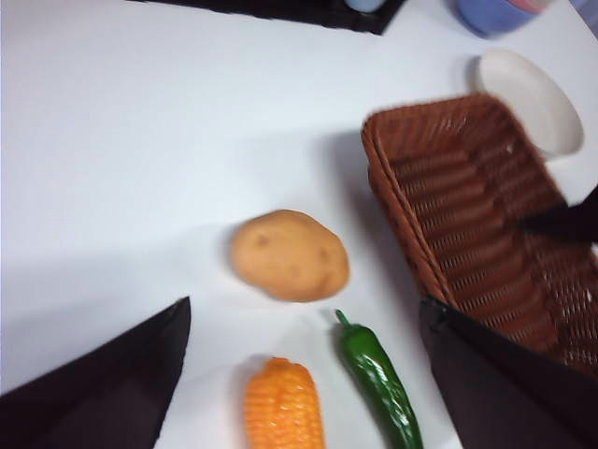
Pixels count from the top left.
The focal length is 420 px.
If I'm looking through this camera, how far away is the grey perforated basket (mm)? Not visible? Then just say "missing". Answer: missing
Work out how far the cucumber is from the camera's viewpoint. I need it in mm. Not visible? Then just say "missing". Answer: 309
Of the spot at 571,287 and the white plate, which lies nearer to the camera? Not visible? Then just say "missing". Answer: spot at 571,287
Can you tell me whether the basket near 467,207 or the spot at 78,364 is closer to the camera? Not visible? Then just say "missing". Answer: spot at 78,364
